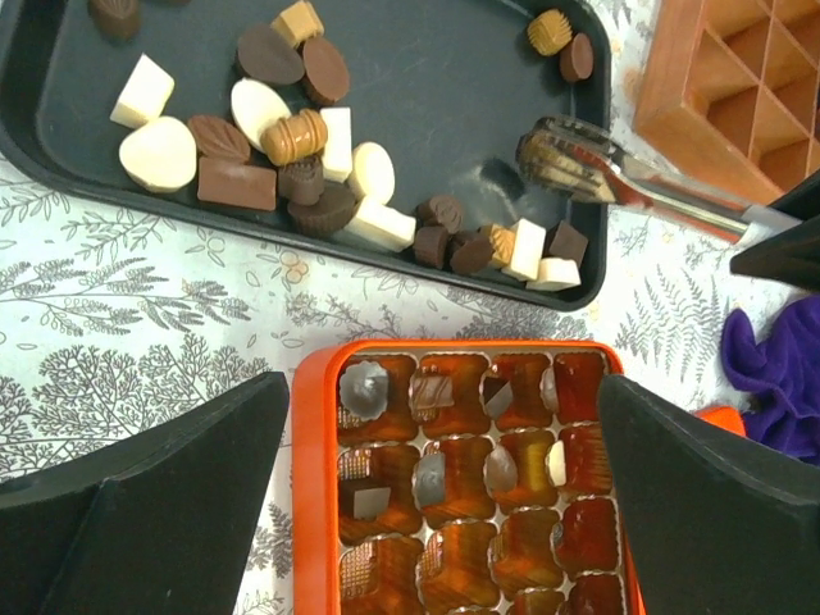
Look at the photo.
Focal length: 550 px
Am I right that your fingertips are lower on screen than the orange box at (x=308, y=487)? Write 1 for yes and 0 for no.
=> 0
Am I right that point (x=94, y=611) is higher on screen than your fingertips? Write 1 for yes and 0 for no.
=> 0
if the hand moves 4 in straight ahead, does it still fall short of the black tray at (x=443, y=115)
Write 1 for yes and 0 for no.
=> 1
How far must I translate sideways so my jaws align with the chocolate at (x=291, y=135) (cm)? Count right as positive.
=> -7.6
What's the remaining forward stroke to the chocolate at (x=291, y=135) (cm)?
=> 15.7
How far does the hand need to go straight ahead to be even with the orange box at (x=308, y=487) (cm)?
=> 2.0
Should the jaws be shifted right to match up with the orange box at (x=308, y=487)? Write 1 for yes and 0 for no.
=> 0
